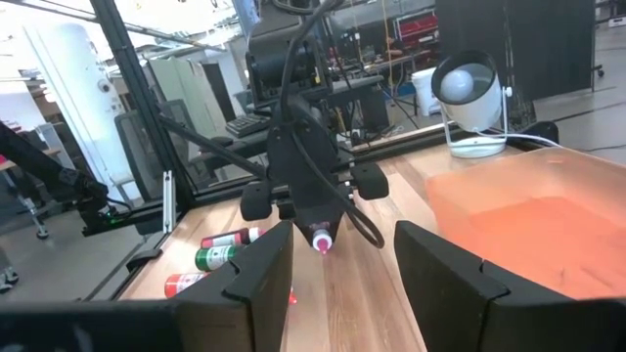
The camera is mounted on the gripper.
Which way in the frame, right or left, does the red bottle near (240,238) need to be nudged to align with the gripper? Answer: Right
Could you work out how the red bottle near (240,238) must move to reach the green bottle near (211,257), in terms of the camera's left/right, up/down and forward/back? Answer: 0.036 meters to the left / 0.024 meters down / 0.023 meters back
